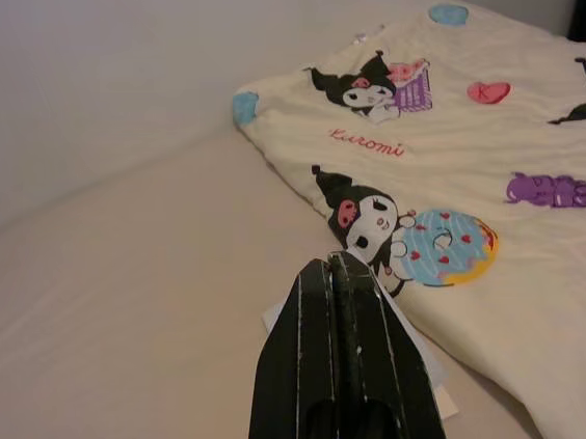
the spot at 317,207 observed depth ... 65.5 centimetres
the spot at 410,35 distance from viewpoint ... 96.3 centimetres
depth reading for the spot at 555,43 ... 82.9 centimetres
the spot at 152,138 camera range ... 90.0 centimetres
